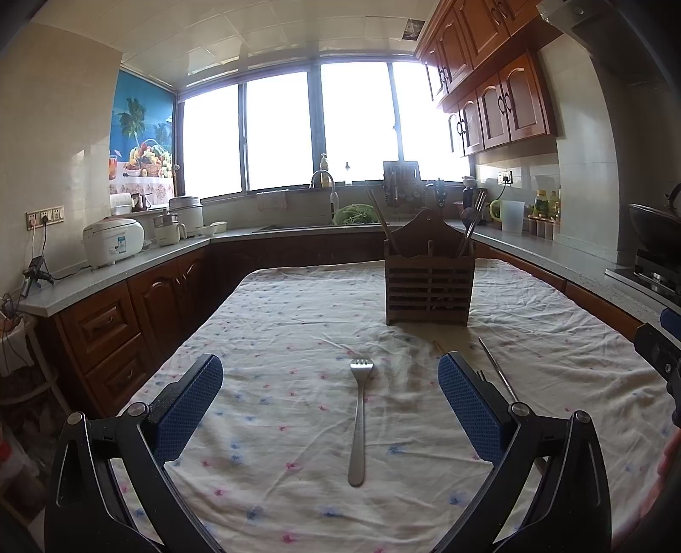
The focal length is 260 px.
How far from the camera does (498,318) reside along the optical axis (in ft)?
1.28

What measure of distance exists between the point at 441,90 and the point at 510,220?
3.718ft

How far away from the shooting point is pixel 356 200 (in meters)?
1.88

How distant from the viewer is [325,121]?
191.5cm

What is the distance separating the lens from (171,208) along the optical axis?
5.272 ft

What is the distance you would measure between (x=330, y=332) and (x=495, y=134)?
145.0 cm

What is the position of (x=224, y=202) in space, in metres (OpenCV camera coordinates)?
(-0.855, -0.636, 1.994)

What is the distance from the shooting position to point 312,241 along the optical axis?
4.745ft

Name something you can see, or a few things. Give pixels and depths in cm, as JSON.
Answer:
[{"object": "tablecloth", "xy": [264, 323], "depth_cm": 45.3}, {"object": "utensil holder", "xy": [429, 294], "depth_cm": 39.5}, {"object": "tabletop", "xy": [298, 306], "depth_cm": 52.5}, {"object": "lone fork", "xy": [359, 421], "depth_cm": 22.8}]

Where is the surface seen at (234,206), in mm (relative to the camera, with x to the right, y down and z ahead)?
(-752, -589, 1984)

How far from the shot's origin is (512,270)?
2.001ft

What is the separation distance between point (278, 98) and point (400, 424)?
2445 mm

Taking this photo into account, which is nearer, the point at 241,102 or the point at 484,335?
the point at 484,335

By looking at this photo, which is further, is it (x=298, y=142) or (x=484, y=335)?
(x=298, y=142)

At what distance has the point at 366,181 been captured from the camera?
193.8 centimetres

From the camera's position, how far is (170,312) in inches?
43.13

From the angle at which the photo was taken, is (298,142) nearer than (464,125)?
No

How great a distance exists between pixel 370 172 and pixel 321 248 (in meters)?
0.95
